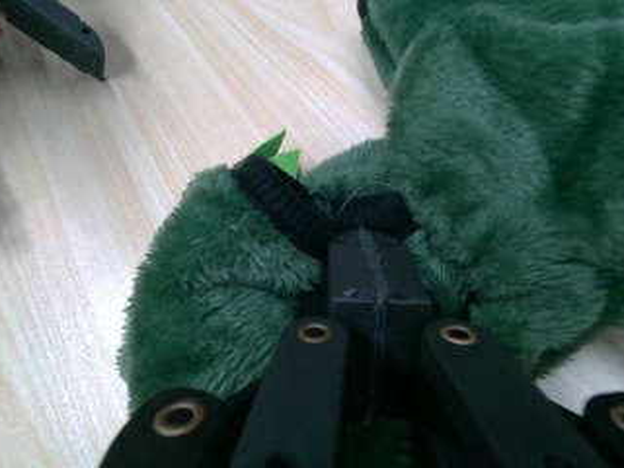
> Give me the range from the camera to the fuzzy green costume at pixel (509, 166).
Roughly 10.2 cm from the viewpoint.
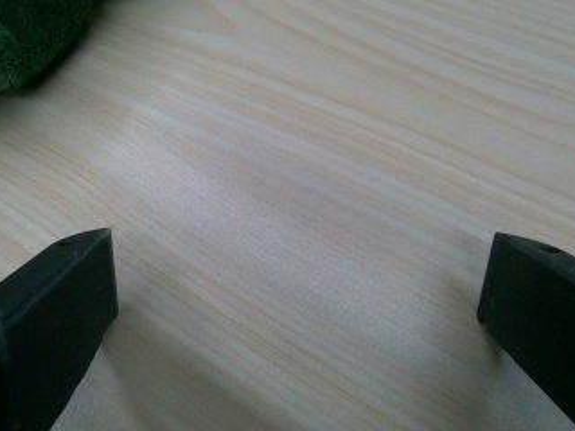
> Give me the range from the camera to the table at pixel (345, 135).
Roughly 12.6 cm from the viewpoint.
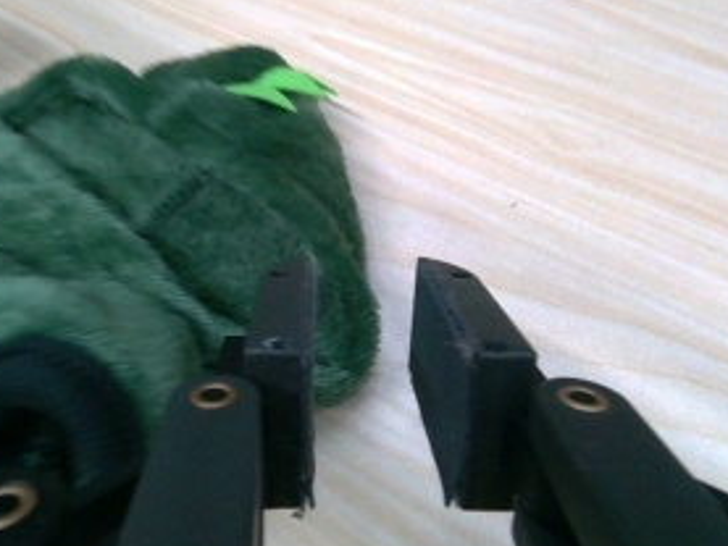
> Give me the range from the camera to the small bright green tag at pixel (277, 87).
Roughly 16.5 cm from the viewpoint.
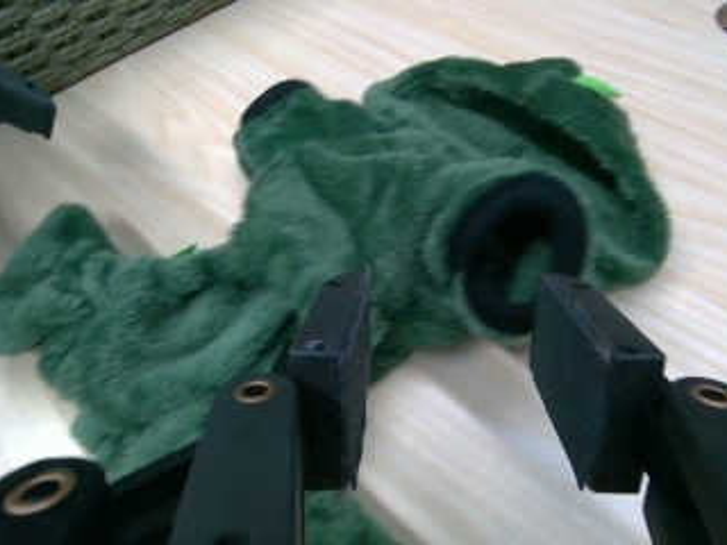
> Give me the range from the camera to the black sleeve cuff at pixel (521, 266).
Roughly 15.5 cm from the viewpoint.
